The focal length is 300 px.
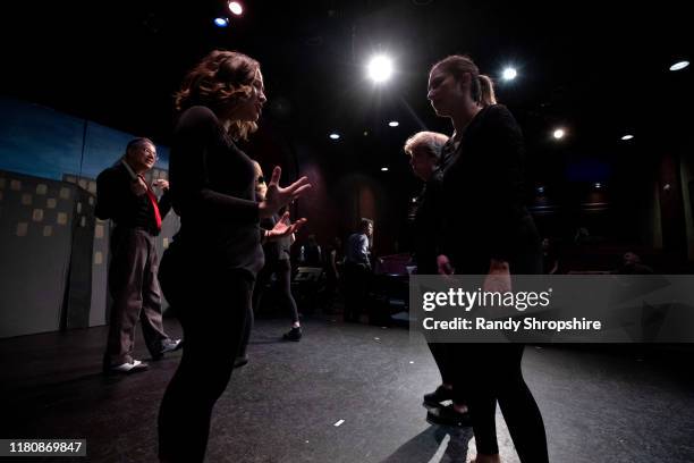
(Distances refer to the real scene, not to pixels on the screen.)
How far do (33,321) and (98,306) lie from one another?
2.04 ft

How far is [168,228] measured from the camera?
4.90 m

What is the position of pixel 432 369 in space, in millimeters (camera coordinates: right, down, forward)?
(713, 1147, 2496)

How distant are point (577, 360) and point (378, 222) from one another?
9.15 m

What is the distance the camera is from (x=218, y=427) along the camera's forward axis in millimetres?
1531

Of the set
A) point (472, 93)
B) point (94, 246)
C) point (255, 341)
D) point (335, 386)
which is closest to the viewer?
point (472, 93)

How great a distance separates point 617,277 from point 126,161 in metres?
4.97

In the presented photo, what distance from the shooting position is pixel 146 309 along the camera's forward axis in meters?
2.49

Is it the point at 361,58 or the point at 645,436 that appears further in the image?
the point at 361,58

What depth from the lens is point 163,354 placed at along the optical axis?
105 inches

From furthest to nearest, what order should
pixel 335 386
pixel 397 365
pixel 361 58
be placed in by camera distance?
pixel 361 58, pixel 397 365, pixel 335 386

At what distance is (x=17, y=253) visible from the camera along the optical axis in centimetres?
335

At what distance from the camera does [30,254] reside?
135 inches

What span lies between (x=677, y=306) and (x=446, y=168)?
3843mm

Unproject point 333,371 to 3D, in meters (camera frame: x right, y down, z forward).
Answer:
(-0.10, 1.12, 2.40)

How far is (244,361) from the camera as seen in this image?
2479 mm

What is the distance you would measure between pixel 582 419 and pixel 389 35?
16.3 ft

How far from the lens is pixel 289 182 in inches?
282

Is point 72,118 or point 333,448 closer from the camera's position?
point 333,448

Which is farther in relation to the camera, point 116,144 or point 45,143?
point 116,144

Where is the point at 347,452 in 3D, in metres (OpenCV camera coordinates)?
(0.00, 0.98, 1.34)

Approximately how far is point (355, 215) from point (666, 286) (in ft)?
26.6

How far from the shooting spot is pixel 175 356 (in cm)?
268
